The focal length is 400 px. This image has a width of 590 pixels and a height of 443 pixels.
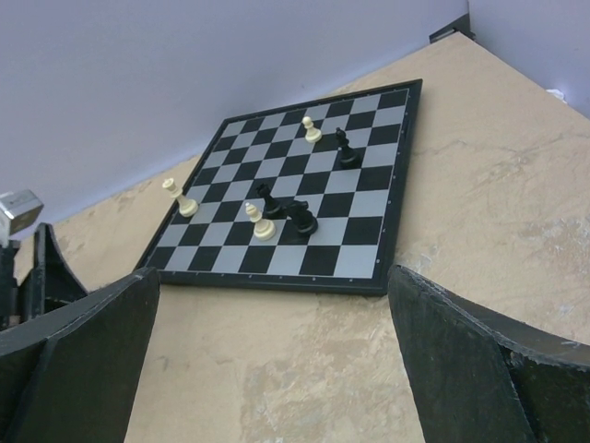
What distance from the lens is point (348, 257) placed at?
1.232 ft

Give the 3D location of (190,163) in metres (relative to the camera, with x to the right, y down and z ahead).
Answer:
(-0.173, -0.095, 0.655)

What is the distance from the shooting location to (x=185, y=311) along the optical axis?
436 millimetres

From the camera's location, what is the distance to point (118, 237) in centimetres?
59.0

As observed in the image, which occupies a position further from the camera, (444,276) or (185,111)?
(185,111)

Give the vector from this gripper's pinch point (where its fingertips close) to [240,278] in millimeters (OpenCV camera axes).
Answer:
(-47, 30, 261)

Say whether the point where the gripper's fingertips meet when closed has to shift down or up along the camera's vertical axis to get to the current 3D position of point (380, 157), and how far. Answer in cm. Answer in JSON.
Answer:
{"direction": "up", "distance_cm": 9.9}

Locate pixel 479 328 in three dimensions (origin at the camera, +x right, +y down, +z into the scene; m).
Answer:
(0.039, 0.023, 0.087)

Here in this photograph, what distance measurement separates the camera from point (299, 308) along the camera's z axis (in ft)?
1.256

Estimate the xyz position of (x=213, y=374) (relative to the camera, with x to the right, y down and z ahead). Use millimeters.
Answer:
(-77, 143, 369)

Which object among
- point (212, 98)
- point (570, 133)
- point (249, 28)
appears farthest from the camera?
point (212, 98)

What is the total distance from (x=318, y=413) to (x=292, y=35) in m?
0.519

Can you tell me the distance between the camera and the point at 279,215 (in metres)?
0.448

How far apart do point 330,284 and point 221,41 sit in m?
0.419

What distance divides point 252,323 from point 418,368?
293 mm

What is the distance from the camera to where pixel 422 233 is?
1.270 feet

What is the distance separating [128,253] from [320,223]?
0.974ft

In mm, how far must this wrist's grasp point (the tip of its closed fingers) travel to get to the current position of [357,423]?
199

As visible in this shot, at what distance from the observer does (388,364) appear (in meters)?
0.316

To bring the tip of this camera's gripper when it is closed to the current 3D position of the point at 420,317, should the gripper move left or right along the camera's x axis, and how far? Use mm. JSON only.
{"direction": "right", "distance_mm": 46}

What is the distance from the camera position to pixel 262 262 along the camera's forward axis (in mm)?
412

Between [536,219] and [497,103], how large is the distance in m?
0.177

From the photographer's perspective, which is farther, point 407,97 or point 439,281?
point 407,97

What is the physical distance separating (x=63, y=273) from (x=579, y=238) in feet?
1.453

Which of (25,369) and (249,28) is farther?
(249,28)

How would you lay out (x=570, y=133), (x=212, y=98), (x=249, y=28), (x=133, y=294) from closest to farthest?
(x=133, y=294) < (x=570, y=133) < (x=249, y=28) < (x=212, y=98)

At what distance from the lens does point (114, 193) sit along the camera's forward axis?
72.8 centimetres
